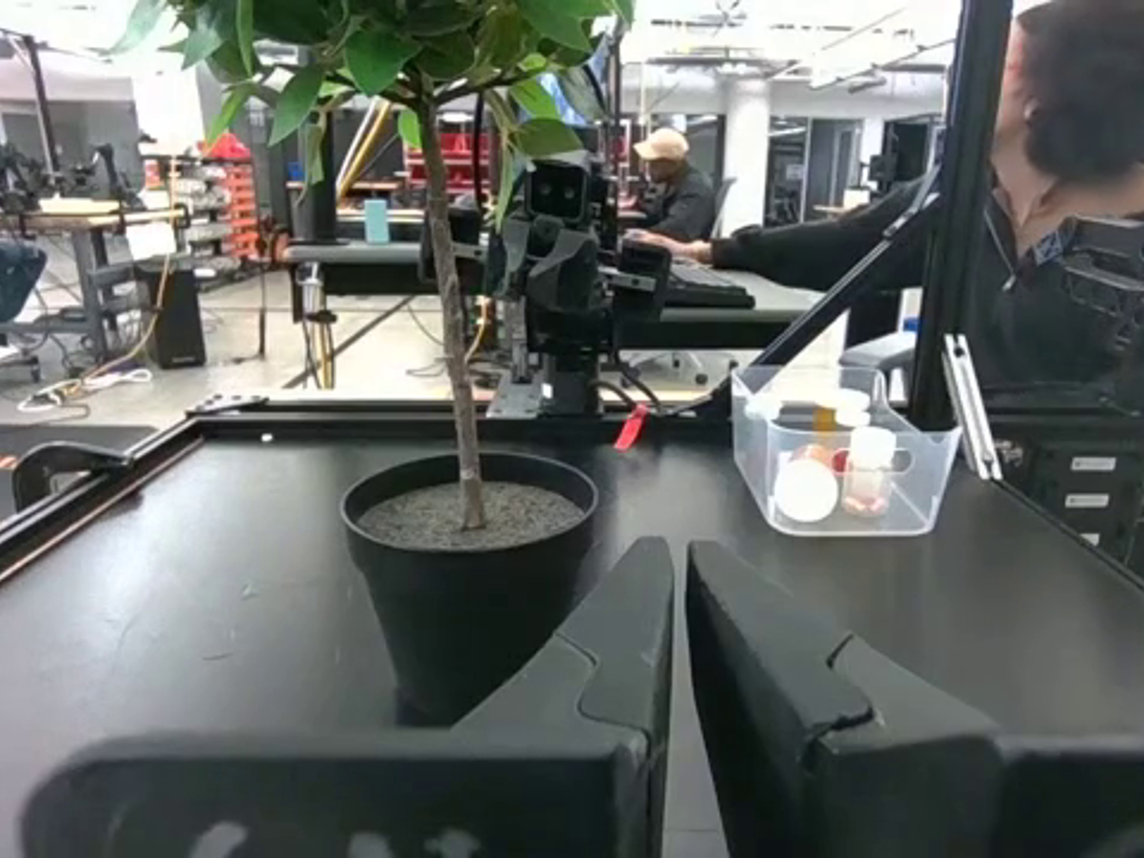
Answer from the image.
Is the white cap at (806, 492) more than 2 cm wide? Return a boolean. true
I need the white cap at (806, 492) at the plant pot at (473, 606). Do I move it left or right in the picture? left
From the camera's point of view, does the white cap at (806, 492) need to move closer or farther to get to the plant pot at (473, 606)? closer
